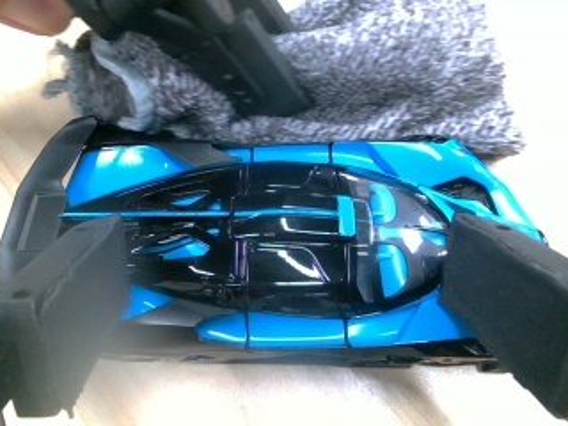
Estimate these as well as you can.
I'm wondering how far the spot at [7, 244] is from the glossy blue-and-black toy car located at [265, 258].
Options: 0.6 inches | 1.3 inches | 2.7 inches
2.7 inches
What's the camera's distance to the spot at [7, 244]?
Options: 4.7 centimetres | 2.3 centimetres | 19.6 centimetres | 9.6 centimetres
9.6 centimetres
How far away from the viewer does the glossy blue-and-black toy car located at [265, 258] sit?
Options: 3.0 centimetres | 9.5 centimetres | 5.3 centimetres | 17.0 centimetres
9.5 centimetres
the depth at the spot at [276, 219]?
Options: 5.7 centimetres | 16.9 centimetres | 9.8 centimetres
9.8 centimetres
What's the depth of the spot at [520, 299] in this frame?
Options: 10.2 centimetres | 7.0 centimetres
7.0 centimetres
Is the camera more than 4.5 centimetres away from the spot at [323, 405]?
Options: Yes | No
Yes
